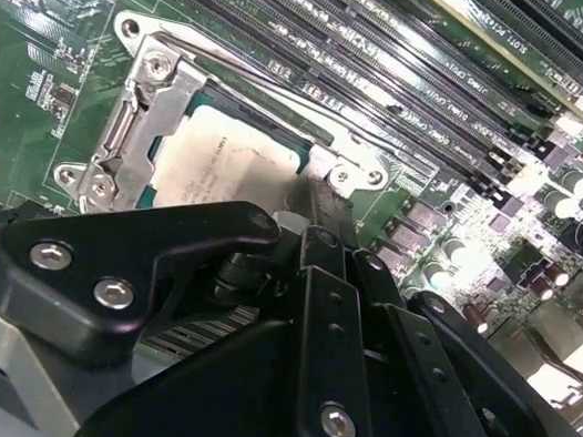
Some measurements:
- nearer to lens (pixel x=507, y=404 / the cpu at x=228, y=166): pixel x=507, y=404
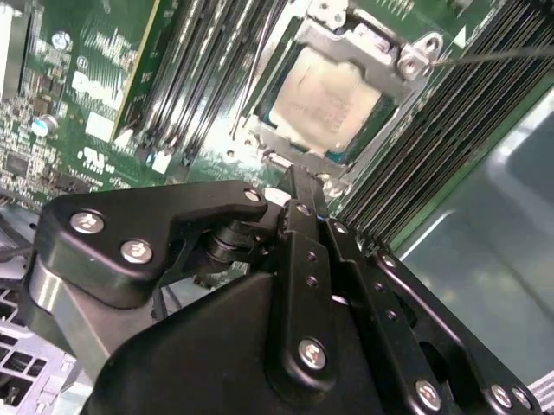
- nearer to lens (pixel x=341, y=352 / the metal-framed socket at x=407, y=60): pixel x=341, y=352
